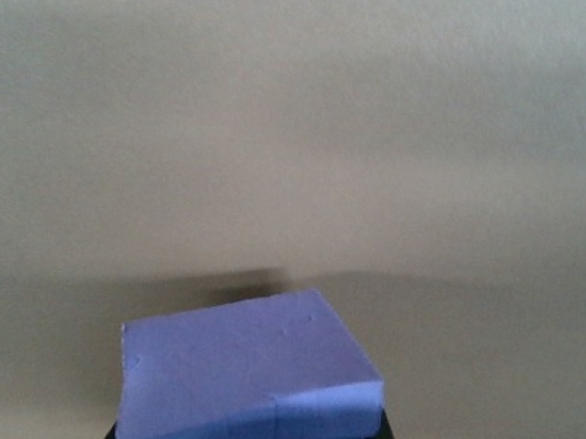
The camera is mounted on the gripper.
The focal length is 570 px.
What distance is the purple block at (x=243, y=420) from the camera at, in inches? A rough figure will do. 5 inches.
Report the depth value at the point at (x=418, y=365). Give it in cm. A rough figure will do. 22 centimetres.
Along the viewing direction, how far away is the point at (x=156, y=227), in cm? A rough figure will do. 19 centimetres.
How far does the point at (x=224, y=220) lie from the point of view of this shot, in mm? 194 millimetres.
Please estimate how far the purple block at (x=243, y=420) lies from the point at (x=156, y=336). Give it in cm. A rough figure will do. 4 centimetres.
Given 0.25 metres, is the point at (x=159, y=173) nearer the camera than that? Yes.
